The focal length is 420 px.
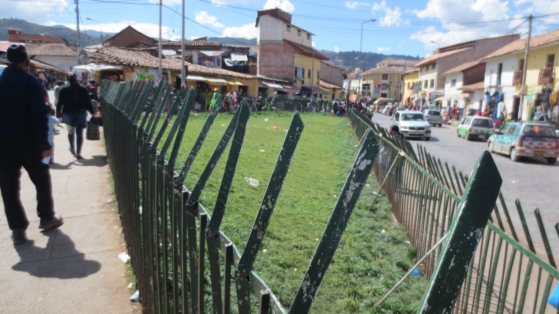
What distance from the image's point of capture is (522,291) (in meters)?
2.62

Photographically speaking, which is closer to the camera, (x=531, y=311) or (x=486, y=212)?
(x=486, y=212)

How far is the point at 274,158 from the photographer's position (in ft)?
33.8

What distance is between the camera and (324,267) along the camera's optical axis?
1.02m

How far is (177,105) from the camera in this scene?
99.6 inches

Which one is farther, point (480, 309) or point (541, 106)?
point (541, 106)

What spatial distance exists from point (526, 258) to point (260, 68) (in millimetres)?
47090

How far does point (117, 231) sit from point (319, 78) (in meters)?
56.5

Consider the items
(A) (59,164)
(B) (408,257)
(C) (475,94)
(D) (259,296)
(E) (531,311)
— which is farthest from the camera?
(C) (475,94)

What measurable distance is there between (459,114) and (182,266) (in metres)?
47.4

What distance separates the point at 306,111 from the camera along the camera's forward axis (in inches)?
1435

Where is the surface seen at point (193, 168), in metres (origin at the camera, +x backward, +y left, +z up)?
(-7.48, 1.54, -0.21)

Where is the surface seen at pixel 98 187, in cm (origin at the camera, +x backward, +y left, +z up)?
(-650, 282, -47)

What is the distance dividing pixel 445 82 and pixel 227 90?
106 ft

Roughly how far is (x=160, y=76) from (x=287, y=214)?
816 inches

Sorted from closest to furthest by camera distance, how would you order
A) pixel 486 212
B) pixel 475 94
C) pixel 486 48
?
pixel 486 212
pixel 475 94
pixel 486 48

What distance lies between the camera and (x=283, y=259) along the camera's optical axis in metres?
4.27

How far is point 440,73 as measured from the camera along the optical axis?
5816cm

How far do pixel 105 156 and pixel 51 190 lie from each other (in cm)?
454

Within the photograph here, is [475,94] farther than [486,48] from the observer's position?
No

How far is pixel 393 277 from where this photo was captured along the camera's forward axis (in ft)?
14.3

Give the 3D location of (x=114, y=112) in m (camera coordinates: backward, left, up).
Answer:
(-5.09, 2.01, 0.54)

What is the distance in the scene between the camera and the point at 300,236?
16.6 feet
